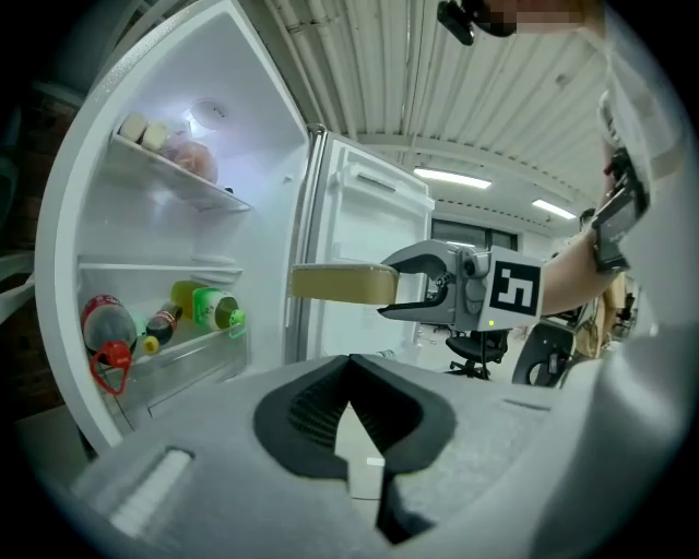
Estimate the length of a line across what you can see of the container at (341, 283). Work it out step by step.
Real size ≈ 4.6 cm
Edge pixels: (342, 301), (345, 262)
Size in the image = sqrt((345 - 342)^2 + (301 - 262)^2) = 39 px
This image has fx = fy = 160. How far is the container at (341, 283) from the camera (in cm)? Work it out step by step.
Distance from the camera = focal length * real size / size in the image = 160 * 4.6 / 39 = 18.9 cm
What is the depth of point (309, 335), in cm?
43.6
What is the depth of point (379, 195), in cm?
47.3
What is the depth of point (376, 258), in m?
0.52
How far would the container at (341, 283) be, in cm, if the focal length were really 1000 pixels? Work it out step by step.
Distance from the camera = focal length * real size / size in the image = 1000 * 4.6 / 39 = 117.9 cm
